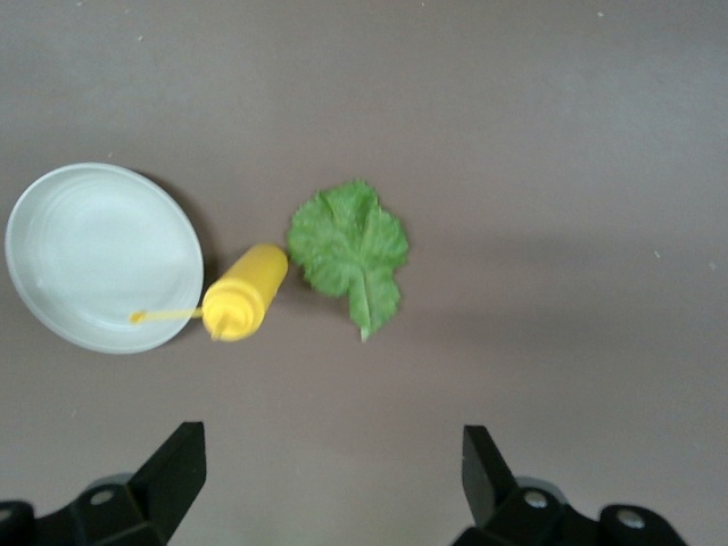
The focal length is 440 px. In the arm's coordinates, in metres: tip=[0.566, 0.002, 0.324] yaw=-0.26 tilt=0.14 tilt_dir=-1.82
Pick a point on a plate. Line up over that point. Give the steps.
Plate: at (102, 247)
Where the gripper would land: (352, 258)
Error right in the image: about -0.265 m
Error up in the image: about 0.014 m
Image right, in the arm's axes = (cos(yaw), sin(yaw)) = (cos(-0.26), sin(-0.26)) = (0.966, -0.257)
Image up, in the arm's axes = (-sin(yaw), cos(yaw)) = (0.257, 0.966)
Move = error right * image right + error up * image up = -0.265 * (0.966, -0.257) + 0.014 * (0.257, 0.966) = (-0.252, 0.082) m
Goal = tip + move = (0.566, 0.002) + (-0.252, 0.082) = (0.314, 0.084) m
Distance to move = sqrt((-0.252)^2 + 0.082^2) = 0.265 m
Already lined up (within 0.02 m)? 0.265 >= 0.02, so no
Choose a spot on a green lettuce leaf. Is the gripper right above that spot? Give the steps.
Green lettuce leaf: at (347, 243)
Where the gripper would land: (352, 258)
Error right in the image: about -0.005 m
Error up in the image: about 0.015 m
Image right, in the arm's axes = (cos(yaw), sin(yaw)) = (cos(-0.26), sin(-0.26)) = (0.966, -0.257)
Image up, in the arm's axes = (-sin(yaw), cos(yaw)) = (0.257, 0.966)
Move = error right * image right + error up * image up = -0.005 * (0.966, -0.257) + 0.015 * (0.257, 0.966) = (-0.001, 0.016) m
Goal = tip + move = (0.566, 0.002) + (-0.001, 0.016) = (0.565, 0.018) m
Distance to move = sqrt((-0.001)^2 + 0.016^2) = 0.016 m
Lined up (within 0.02 m)? 0.016 < 0.02, so yes
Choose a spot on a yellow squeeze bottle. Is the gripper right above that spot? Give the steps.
Yellow squeeze bottle: at (236, 302)
Where the gripper would land: (352, 258)
Error right in the image: about -0.084 m
Error up in the image: about -0.002 m
Image right, in the arm's axes = (cos(yaw), sin(yaw)) = (cos(-0.26), sin(-0.26)) = (0.966, -0.257)
Image up, in the arm's axes = (-sin(yaw), cos(yaw)) = (0.257, 0.966)
Move = error right * image right + error up * image up = -0.084 * (0.966, -0.257) + (-0.002) * (0.257, 0.966) = (-0.082, 0.020) m
Goal = tip + move = (0.566, 0.002) + (-0.082, 0.020) = (0.484, 0.022) m
Distance to move = sqrt((-0.082)^2 + 0.020^2) = 0.084 m
Lined up (within 0.02 m)? 0.084 >= 0.02, so no
